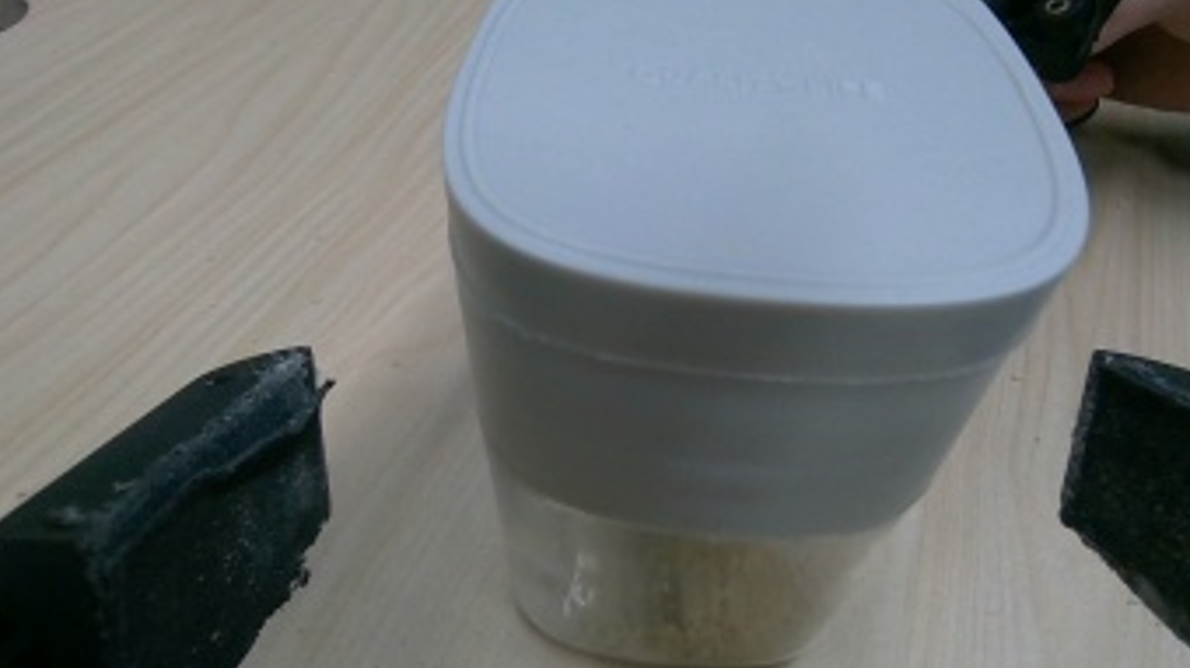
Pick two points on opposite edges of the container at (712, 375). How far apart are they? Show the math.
Physical span: about 6.4 cm
Opposite edges: (460, 293), (1048, 293)
Apparent span = 1048 - 460 = 588 px
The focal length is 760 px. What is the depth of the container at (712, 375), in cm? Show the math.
Distance from the camera = focal length * physical span / apparent span = 760 * 6.4 / 588 = 8.3 cm
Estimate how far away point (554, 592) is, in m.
0.141
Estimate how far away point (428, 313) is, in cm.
21.9
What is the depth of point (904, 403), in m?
0.084
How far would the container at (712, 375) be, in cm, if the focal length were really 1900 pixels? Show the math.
Distance from the camera = focal length * physical span / apparent span = 1900 * 6.4 / 588 = 20.7 cm
